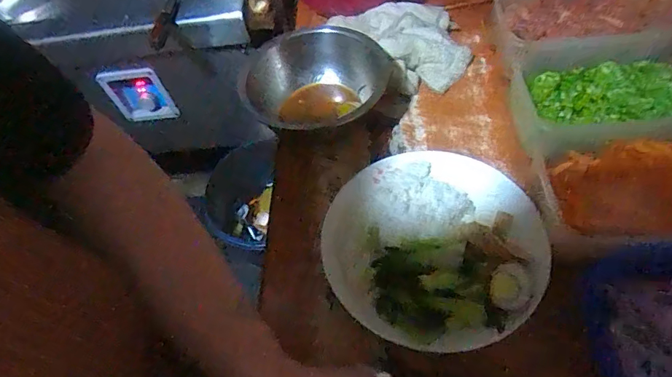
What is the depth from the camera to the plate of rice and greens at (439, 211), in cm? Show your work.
Opposite edges: (320, 252), (550, 252)
Physical size across the view ≈ 26.5 cm
Size in the image = 550 - 320 = 230 px
Focal length ≈ 440 px
Distance = focal length · physical size / size in the image = 440 · 26.5 / 230 = 50.7 cm
